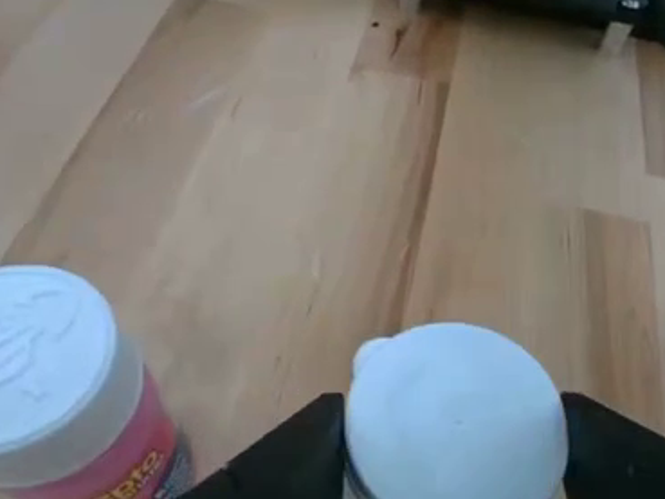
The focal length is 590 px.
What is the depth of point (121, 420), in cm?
11.0
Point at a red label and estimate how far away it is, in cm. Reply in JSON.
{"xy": [112, 478], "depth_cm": 12.0}
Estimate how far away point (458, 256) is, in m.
0.222
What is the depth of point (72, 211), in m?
0.211
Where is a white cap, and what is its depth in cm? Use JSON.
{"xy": [456, 426], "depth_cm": 9.7}
